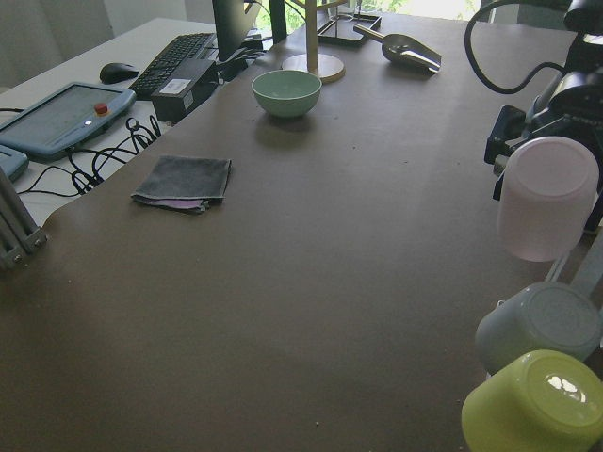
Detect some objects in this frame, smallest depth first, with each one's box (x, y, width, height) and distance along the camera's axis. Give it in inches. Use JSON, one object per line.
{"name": "yellow-green cup", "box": [462, 350, 141, 102], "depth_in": 10.0}
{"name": "pink cup", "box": [497, 137, 102, 125], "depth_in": 11.5}
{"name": "gray cup", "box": [476, 282, 127, 93], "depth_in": 11.9}
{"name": "gray folded cloth", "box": [131, 155, 101, 59], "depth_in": 26.7}
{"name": "green bowl", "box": [252, 70, 70, 48], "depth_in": 34.6}
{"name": "wooden stand", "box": [282, 0, 64, 83], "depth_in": 39.2}
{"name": "metal scoop", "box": [353, 24, 89, 49], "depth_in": 40.1}
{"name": "black box", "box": [151, 58, 68, 65], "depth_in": 42.5}
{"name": "black computer mouse", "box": [99, 62, 40, 22], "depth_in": 48.6}
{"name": "black keyboard", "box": [129, 33, 87, 67], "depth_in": 53.1}

